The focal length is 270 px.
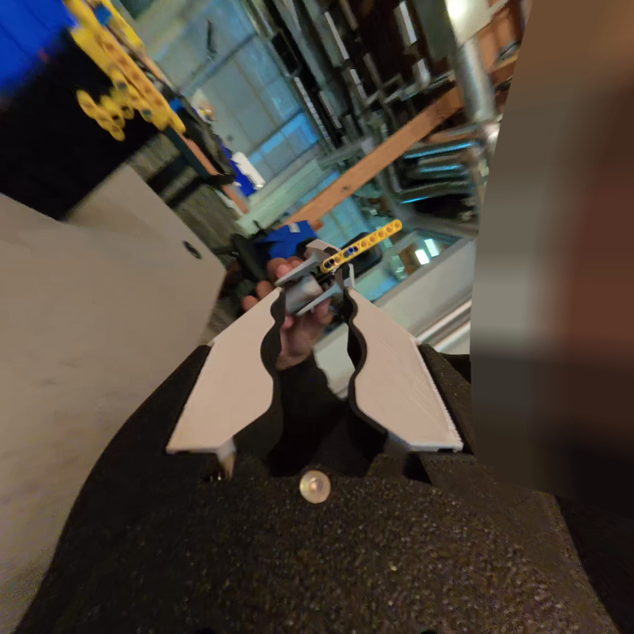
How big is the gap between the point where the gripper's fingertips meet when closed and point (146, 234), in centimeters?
27.1

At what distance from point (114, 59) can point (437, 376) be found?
0.24m

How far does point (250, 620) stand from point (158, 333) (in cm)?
22.1

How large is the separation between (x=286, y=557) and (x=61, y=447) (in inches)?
5.18

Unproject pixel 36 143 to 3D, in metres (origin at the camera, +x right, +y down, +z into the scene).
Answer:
(-0.174, -0.107, 0.165)

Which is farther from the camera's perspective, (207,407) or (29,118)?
(29,118)

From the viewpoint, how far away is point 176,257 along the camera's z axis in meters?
0.35

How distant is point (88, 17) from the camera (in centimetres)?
14.0

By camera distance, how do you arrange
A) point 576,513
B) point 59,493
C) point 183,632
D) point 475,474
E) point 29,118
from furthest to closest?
point 576,513, point 29,118, point 59,493, point 475,474, point 183,632

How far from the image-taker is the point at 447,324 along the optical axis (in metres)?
2.97

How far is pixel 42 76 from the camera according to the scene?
146 millimetres

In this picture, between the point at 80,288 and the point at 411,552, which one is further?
the point at 80,288

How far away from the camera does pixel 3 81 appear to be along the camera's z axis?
0.726 ft

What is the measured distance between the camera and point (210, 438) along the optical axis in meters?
0.06

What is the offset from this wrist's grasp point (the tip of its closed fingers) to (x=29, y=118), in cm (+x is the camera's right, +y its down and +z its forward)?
(-16.8, -10.1, 0.3)

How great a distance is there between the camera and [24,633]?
38 millimetres

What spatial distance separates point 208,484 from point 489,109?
3176 mm

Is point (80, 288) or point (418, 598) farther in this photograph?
point (80, 288)

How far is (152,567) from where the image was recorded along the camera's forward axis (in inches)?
1.65

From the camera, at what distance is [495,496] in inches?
2.13

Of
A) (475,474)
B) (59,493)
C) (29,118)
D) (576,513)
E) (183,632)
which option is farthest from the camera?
(576,513)

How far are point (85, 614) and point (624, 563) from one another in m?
0.28

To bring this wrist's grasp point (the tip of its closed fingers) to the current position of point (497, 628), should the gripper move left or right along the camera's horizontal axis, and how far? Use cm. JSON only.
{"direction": "right", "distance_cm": 2.5}

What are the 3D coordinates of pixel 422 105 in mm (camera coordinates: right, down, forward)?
(1242, -2498, 3142)

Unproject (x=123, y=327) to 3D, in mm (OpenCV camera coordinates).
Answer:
(-139, 7, 191)

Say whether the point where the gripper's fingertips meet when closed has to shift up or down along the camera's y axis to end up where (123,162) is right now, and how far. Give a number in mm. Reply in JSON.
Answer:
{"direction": "up", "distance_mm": 99}

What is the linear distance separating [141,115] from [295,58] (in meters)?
6.72
